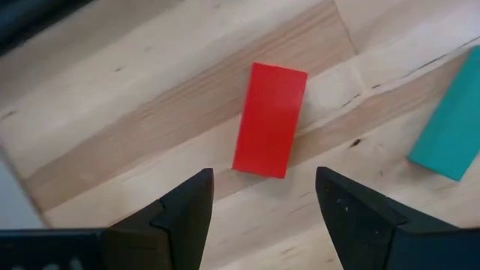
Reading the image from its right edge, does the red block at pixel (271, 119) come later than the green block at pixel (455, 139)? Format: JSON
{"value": "yes"}

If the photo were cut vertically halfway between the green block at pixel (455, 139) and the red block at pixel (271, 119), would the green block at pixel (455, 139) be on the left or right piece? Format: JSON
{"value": "right"}

